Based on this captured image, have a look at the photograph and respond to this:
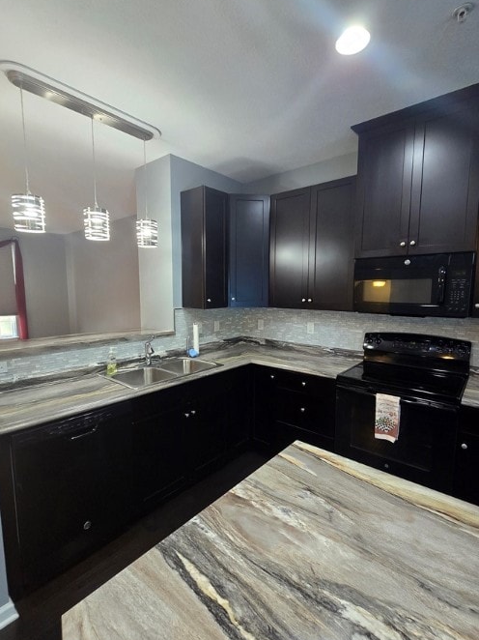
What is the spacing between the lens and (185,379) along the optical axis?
2.20 m

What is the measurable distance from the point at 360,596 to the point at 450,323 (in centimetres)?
216

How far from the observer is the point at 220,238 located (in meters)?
2.74

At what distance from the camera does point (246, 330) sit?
11.5 ft

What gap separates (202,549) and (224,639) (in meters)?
0.20

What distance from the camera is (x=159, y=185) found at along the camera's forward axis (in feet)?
9.09

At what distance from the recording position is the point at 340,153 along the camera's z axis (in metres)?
2.57

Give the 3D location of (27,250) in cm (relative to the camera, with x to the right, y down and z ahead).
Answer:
(-408, -132, 589)

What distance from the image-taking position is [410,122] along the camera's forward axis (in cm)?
194

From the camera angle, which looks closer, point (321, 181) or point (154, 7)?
point (154, 7)

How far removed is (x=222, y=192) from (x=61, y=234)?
5.04m

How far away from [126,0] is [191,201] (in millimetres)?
1433

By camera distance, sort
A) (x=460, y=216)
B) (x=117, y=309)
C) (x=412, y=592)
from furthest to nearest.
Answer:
(x=117, y=309) > (x=460, y=216) > (x=412, y=592)

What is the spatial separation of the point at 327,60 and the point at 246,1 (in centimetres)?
52

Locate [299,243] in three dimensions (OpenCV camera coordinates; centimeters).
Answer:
(54, -69, 268)

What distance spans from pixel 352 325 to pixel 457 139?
58.4 inches

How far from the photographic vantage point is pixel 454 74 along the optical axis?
1.62 metres

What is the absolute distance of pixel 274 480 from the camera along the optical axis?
94cm

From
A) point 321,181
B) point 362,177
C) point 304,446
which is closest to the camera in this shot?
point 304,446

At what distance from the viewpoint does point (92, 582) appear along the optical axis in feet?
5.16

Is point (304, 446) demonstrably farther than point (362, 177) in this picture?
No

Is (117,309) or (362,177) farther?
(117,309)

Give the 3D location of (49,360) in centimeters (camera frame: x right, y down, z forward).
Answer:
(-130, 28, 207)
